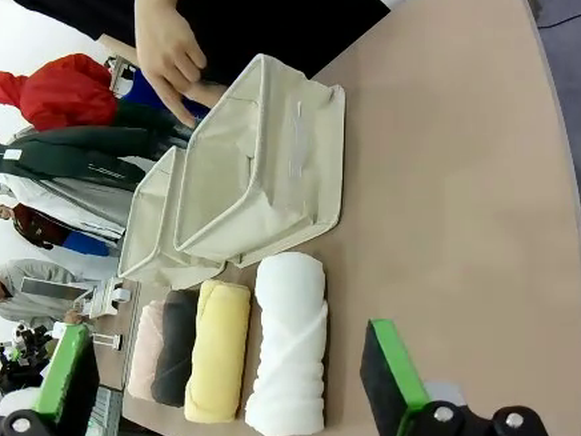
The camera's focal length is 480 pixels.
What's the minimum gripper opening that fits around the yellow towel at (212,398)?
7.7 cm
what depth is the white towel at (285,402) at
47.9 cm
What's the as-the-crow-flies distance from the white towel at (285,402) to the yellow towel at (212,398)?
20.1 cm
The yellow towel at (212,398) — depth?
64.8 cm
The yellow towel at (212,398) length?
20.4 cm
